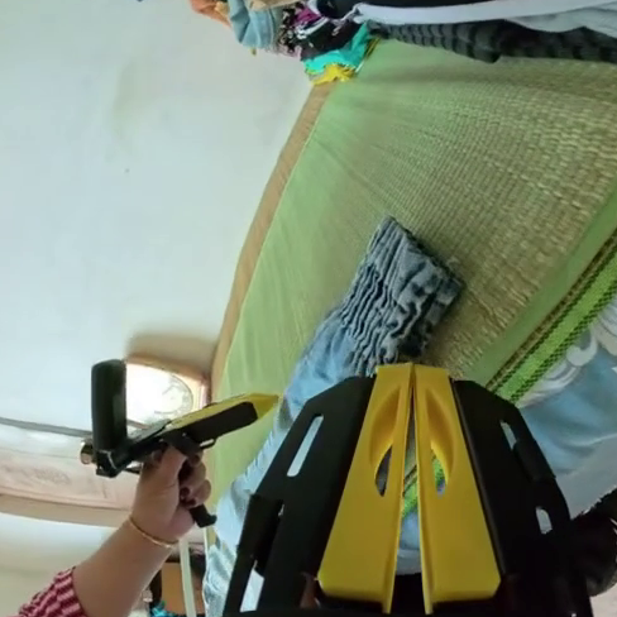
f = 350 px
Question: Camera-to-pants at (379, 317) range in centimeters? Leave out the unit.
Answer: 31.6

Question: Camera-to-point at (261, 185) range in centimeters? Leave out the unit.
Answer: 131.9

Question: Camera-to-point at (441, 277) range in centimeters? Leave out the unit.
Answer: 26.1

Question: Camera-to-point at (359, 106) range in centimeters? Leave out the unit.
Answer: 64.8

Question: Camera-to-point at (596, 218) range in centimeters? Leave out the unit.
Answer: 16.0

